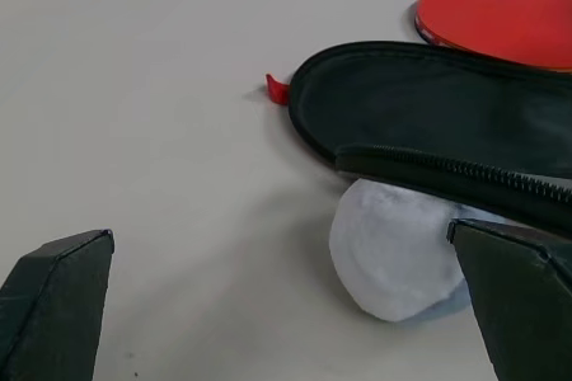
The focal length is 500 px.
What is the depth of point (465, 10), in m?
0.408
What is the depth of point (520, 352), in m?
0.080
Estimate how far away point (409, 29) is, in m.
0.397
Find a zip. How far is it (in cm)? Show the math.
Pixel: (568, 213)
Opposite edges: (485, 209), (498, 168)
Span in the image = sqrt((498 - 485)^2 + (209 - 168)^2) = 43 px
Physical span: about 1.0 cm
Distance from the camera = focal length * physical span / span in the image = 500 * 1.0 / 43 = 11.6 cm
